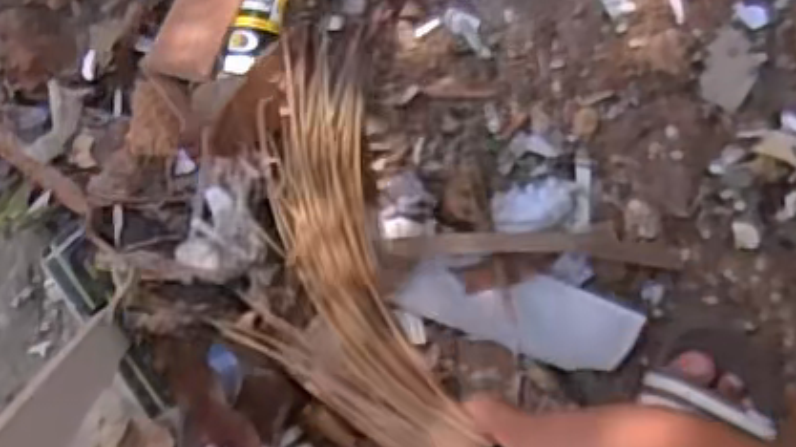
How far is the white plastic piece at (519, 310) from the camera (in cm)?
90.6
